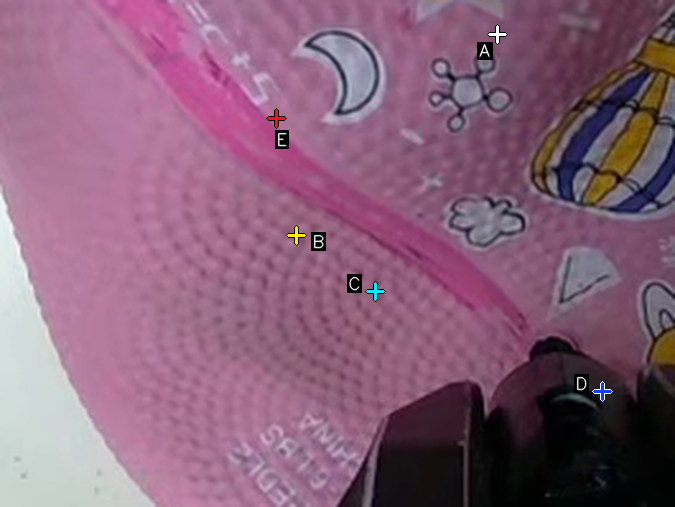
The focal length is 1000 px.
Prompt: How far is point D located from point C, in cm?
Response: 3.0

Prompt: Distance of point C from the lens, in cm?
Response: 11.3

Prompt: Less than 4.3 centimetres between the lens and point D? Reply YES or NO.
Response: NO

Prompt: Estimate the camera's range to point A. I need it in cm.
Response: 10.0

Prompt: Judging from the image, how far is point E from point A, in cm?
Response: 2.3

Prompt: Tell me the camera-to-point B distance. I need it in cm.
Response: 10.9

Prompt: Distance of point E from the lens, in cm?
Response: 10.0

